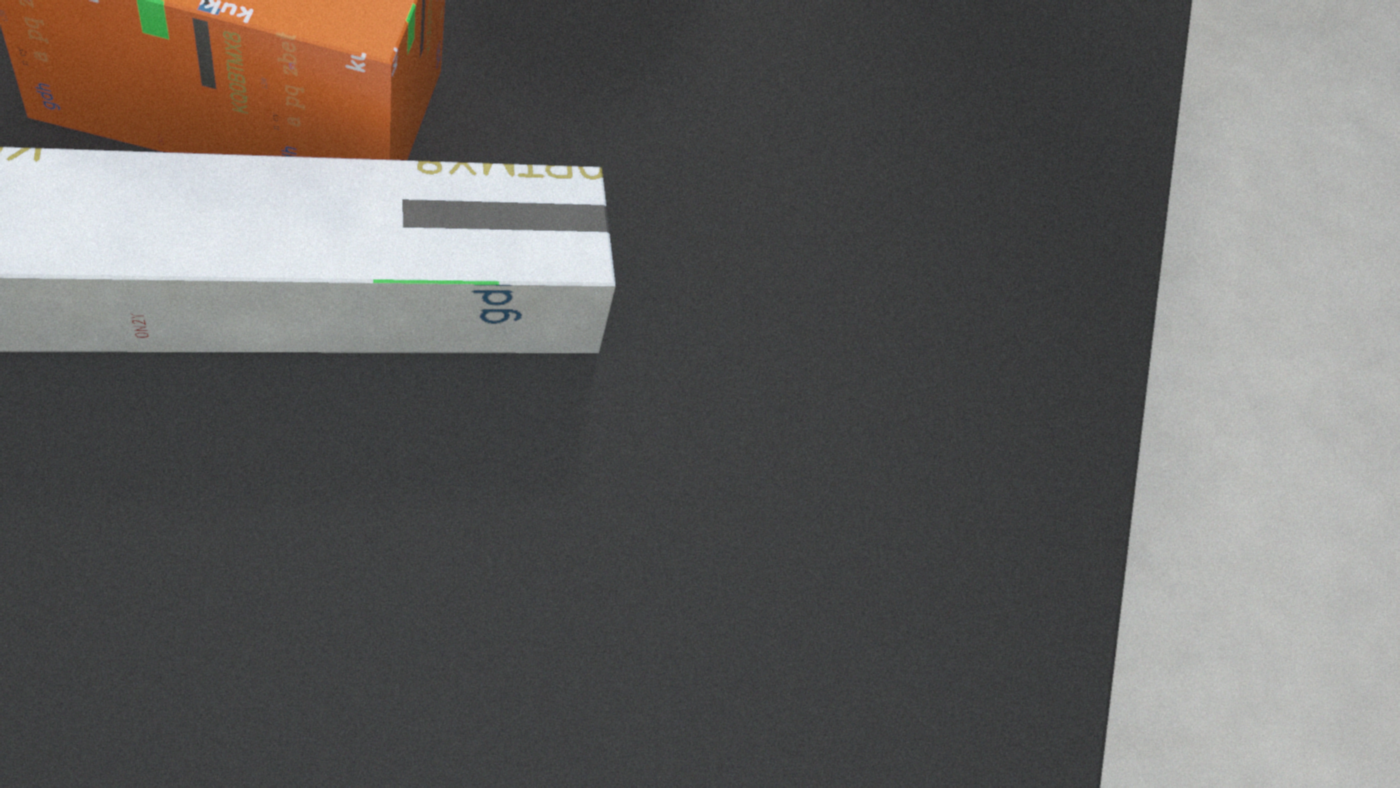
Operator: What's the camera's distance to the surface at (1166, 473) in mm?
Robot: about 1251 millimetres
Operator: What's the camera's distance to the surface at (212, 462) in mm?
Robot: about 408 millimetres
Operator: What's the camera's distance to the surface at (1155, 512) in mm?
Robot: about 1226 millimetres
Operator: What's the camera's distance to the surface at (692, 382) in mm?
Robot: about 456 millimetres
